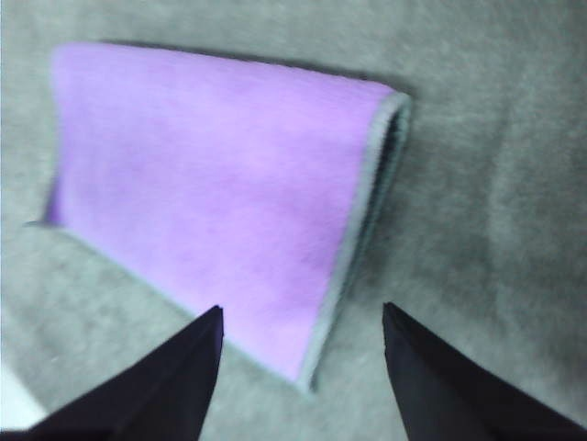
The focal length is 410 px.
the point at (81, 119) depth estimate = 10.1 in
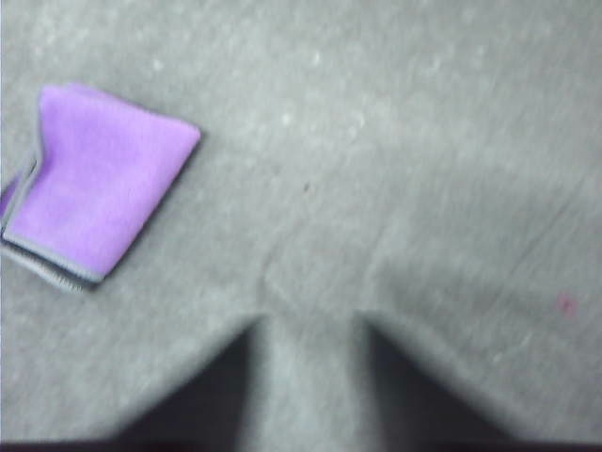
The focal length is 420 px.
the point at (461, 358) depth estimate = 8.7 in
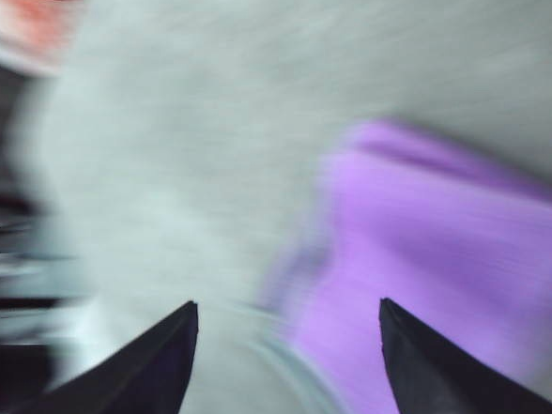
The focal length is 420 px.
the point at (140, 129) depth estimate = 14.7 in
